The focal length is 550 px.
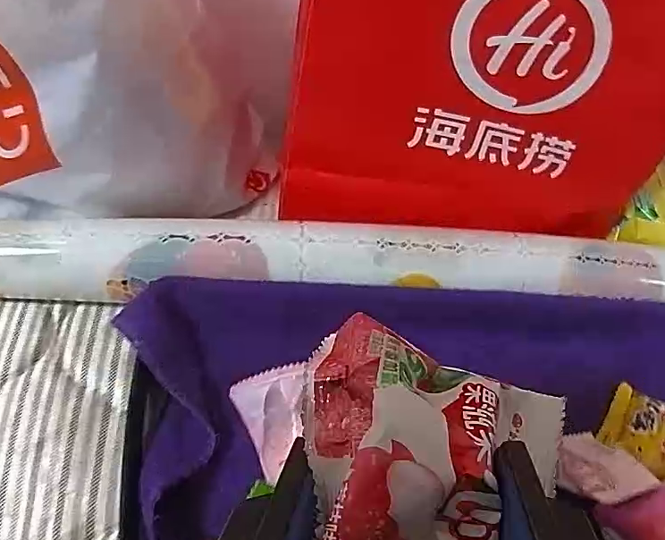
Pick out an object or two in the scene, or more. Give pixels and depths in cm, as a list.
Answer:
- purple cloth (489, 333): 29.5 cm

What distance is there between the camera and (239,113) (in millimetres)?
331

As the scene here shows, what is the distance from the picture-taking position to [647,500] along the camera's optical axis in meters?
0.19

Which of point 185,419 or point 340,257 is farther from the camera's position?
point 340,257

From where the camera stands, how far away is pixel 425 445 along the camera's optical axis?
10.9 centimetres

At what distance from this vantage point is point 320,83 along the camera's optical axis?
270 millimetres

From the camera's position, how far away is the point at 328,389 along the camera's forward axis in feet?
0.39

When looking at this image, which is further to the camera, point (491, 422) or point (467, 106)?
point (467, 106)

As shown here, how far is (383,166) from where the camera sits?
31.0 centimetres

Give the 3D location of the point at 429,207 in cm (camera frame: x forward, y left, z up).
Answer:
(32.7, -5.8, 3.8)

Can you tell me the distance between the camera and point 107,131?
0.24 m

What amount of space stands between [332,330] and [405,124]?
11.6 cm

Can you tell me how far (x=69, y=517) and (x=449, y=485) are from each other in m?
0.19

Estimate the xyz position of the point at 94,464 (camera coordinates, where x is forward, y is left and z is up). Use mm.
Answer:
(228, 114, -87)

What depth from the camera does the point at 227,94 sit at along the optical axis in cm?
30.7

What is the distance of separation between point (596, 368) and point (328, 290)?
16.8 centimetres

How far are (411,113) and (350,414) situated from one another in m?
0.21

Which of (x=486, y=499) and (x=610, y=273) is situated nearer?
(x=486, y=499)
